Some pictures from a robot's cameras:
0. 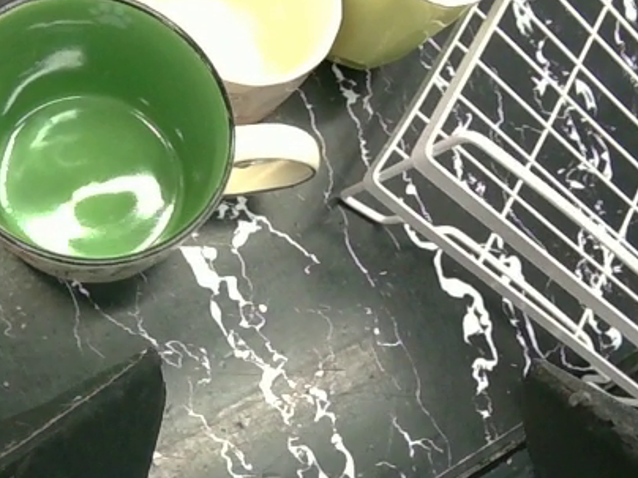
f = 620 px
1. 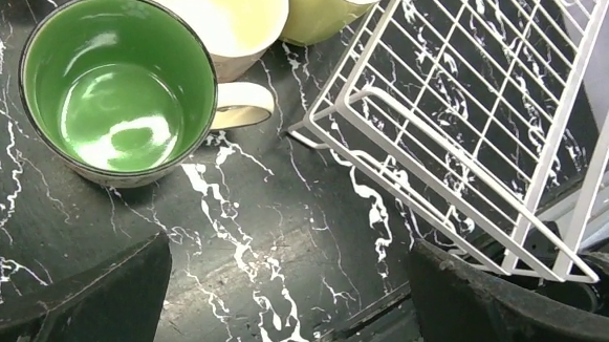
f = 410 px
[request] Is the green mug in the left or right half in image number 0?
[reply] left
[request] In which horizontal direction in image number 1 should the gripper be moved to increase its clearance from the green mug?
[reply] right
